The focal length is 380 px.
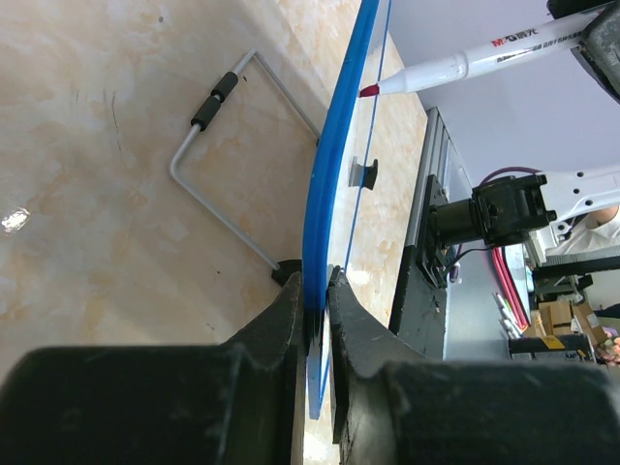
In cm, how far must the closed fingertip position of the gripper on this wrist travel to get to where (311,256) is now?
4.0

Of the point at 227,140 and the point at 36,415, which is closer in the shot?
the point at 36,415

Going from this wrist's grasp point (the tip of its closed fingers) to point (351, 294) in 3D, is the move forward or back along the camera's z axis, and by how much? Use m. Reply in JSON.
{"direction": "back", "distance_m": 0.024}

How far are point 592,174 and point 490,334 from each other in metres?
0.386

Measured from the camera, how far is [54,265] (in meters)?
0.162

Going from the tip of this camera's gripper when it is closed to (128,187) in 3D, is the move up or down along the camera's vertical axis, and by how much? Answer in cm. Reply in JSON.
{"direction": "up", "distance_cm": 4.3}

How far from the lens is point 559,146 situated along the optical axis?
29.21 inches

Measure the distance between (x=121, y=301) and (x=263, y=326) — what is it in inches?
4.68

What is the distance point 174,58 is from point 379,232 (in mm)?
276

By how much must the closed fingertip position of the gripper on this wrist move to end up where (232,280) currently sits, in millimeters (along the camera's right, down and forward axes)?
(-54, 11, 92)

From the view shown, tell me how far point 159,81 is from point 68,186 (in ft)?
0.296

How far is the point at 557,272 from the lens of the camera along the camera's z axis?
4.739 metres

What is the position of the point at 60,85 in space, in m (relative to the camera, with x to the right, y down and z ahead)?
(-0.122, -0.071, 0.180)

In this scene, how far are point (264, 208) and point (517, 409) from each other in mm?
258

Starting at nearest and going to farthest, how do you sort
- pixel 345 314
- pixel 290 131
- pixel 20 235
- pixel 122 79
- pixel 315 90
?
pixel 345 314 < pixel 20 235 < pixel 122 79 < pixel 290 131 < pixel 315 90

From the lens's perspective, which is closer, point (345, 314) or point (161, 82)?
point (345, 314)

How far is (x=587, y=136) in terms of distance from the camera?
71.1cm

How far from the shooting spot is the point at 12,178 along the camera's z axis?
0.512 feet

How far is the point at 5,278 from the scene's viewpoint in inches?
5.80

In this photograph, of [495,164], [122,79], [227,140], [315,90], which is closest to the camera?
[122,79]

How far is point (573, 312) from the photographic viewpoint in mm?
4070

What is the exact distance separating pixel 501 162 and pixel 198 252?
762mm

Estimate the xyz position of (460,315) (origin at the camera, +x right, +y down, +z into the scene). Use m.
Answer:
(0.232, 0.131, 0.599)

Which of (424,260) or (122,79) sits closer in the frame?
(122,79)

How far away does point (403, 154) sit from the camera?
555 millimetres

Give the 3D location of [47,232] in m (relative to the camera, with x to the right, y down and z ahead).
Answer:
(-0.116, -0.001, 0.163)

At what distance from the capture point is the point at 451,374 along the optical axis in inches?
1.30
